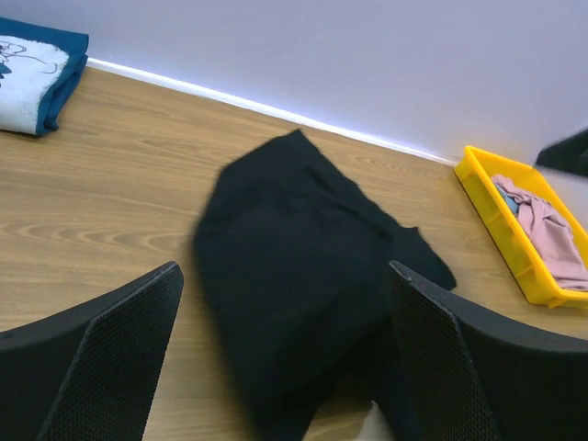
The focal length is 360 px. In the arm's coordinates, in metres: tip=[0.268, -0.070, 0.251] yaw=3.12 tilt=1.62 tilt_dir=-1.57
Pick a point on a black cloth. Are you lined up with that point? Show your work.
Black cloth: at (274, 311)
Going straight down, the gripper lands at: (182, 417)
Gap right in the picture ≈ 0.064 m
Gap up in the picture ≈ 0.093 m
Picture right, in the arm's axes = (cos(yaw), sin(yaw)) = (cos(3.12), sin(3.12)) = (-1.000, 0.022)
Picture up, in the arm's axes = (-sin(yaw), cos(yaw)) = (-0.022, -1.000)
Move = gap right × picture right + gap up × picture up = 0.064 × (-1.000, 0.022) + 0.093 × (-0.022, -1.000) = (-0.066, -0.092) m
Target = tip + move = (0.268, -0.070) + (-0.066, -0.092) = (0.202, -0.162) m
Distance to move = √((-0.066)² + (-0.092)²) = 0.113 m
Lined up (within 0.02 m)? 0.113 ≥ 0.02, so no
